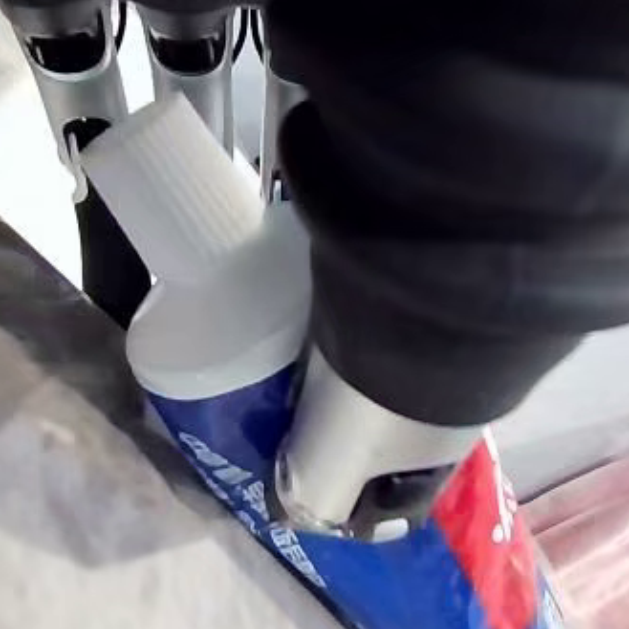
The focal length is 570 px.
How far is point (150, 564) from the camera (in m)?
0.076
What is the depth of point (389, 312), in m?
0.063
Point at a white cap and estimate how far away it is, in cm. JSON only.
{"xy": [171, 186], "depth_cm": 8.8}
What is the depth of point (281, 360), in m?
0.083
